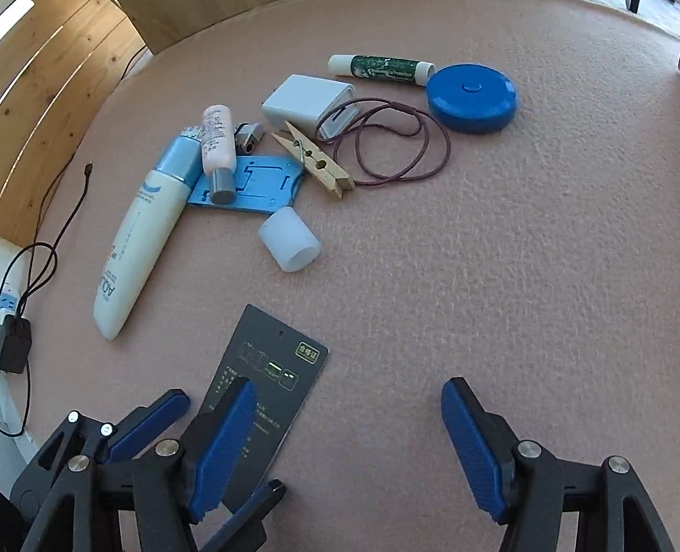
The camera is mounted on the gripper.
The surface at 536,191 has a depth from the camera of 5.1 in.
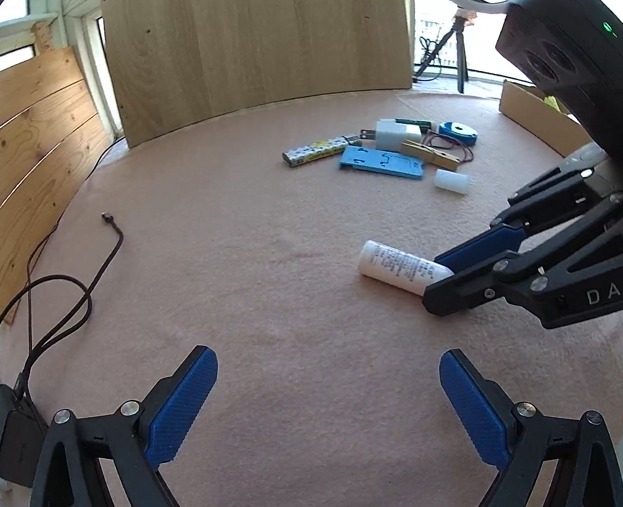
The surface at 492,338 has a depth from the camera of 4.9 in.
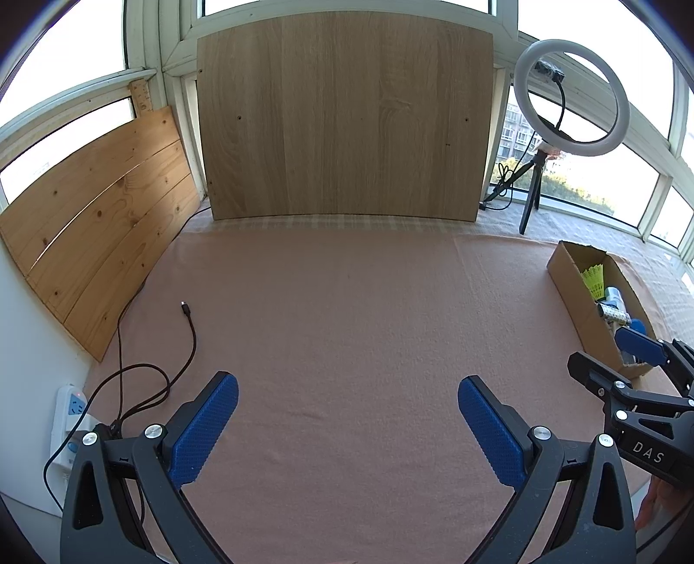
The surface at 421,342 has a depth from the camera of 12.1 in.
